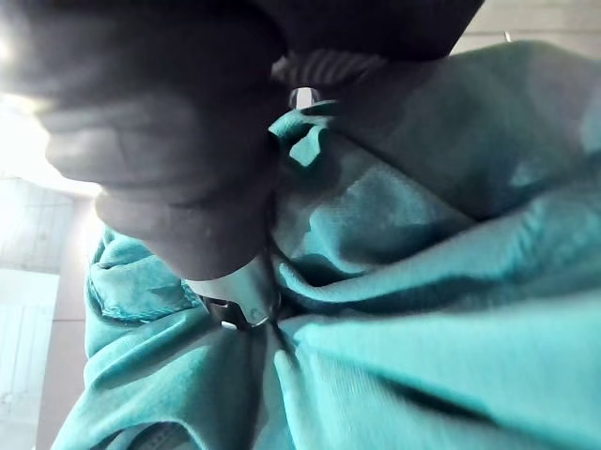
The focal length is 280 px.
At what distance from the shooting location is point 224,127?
64 millimetres

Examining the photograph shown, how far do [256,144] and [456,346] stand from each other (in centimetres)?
6.5

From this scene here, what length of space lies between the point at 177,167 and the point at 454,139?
69 millimetres

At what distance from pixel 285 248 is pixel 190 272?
25mm

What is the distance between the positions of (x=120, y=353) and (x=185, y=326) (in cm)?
2.6

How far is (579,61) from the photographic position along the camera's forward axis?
51 millimetres

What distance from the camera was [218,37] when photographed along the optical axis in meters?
0.043

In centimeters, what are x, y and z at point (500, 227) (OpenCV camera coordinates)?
(4.8, -0.2, 6.6)

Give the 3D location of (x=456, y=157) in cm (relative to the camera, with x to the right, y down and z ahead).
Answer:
(4.3, -2.0, 7.4)

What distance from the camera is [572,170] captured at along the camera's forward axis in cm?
6.5

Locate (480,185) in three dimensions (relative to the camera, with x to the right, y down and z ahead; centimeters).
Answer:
(4.8, -1.3, 7.3)

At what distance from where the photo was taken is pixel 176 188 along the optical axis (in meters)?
0.064

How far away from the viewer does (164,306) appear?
98mm

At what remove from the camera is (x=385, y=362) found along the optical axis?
63mm

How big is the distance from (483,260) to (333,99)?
0.193 feet

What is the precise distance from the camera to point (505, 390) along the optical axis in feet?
0.169

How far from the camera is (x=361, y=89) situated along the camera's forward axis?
8.0 cm

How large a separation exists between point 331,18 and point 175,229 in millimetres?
49
